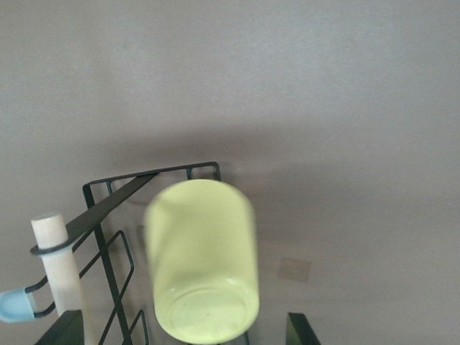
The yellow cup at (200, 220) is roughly 0.06 meters across.
